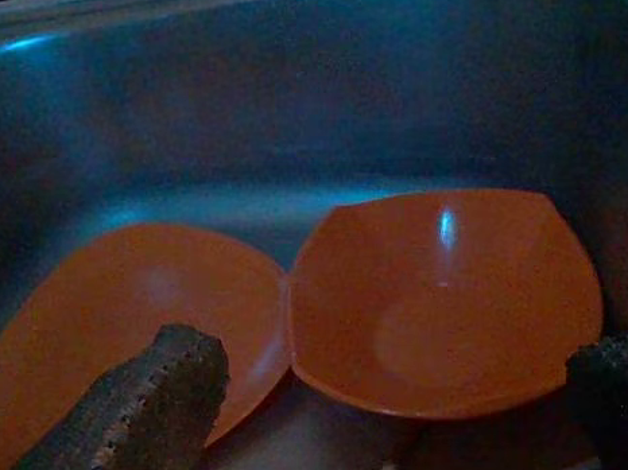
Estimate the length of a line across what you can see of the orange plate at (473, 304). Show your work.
Real size ≈ 18.0 cm
Edge pixels: (290, 304), (601, 304)
Size in pixels = 601 − 290 = 311 px
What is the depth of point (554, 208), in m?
0.345
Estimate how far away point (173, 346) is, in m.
0.086
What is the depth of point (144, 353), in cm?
8.4
